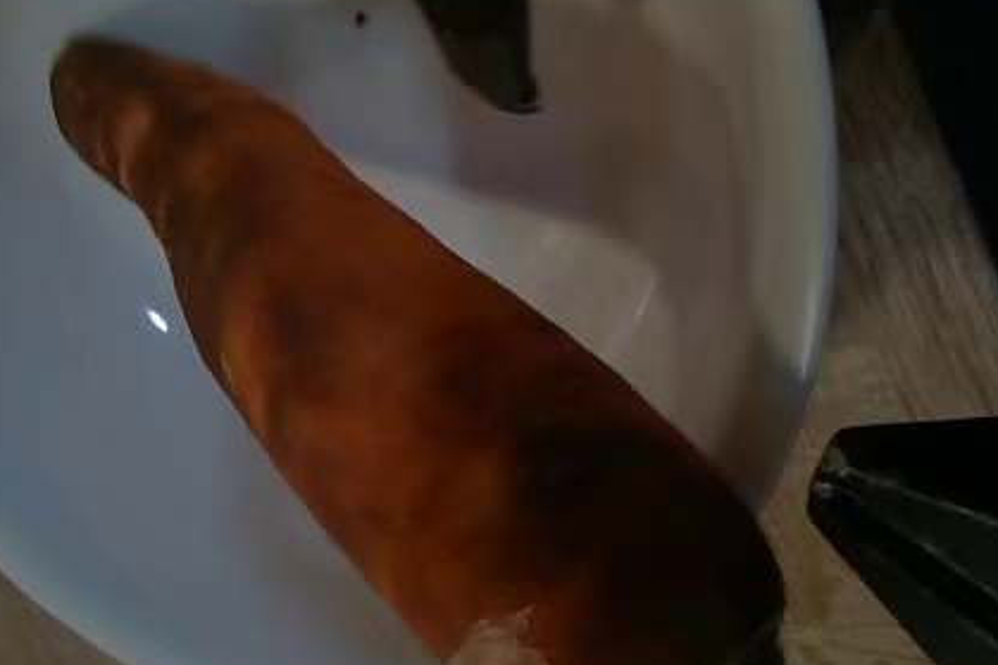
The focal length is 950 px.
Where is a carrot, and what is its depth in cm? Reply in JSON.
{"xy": [439, 437], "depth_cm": 8.2}
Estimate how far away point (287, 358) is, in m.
0.10
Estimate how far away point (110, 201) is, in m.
0.16
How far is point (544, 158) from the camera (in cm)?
13.9
